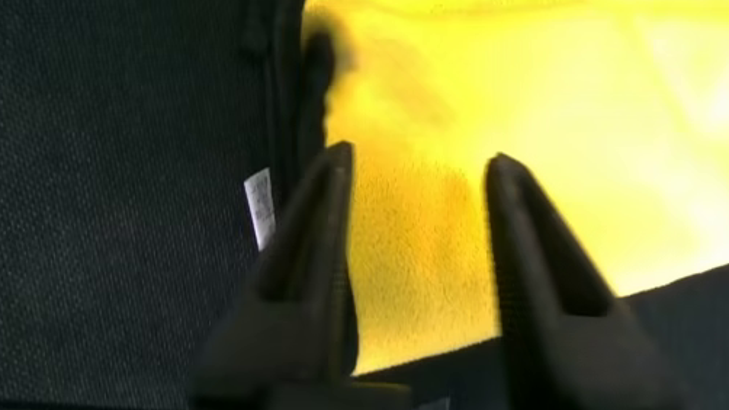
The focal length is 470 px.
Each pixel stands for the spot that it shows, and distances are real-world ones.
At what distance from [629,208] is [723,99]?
0.239 ft

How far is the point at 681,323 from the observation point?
0.763 ft

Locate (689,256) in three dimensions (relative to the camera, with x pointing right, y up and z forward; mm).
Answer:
(145, -23, 207)

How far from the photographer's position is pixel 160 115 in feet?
0.478

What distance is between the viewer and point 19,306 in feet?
0.444

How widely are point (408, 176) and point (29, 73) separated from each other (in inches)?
4.69

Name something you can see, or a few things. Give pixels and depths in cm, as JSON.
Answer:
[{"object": "cloth", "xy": [564, 93], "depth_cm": 18.4}]

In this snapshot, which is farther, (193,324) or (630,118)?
(630,118)

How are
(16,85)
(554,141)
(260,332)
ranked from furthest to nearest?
(554,141)
(16,85)
(260,332)

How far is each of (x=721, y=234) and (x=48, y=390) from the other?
0.269 metres

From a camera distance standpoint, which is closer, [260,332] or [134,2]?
[260,332]

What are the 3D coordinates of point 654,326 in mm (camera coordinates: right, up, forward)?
(141, -59, 226)

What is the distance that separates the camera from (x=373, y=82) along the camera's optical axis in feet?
0.542

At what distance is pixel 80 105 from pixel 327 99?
7.5cm

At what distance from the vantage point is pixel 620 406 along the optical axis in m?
0.071

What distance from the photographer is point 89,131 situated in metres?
0.139

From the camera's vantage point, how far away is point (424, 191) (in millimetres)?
167

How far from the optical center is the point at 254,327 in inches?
3.25
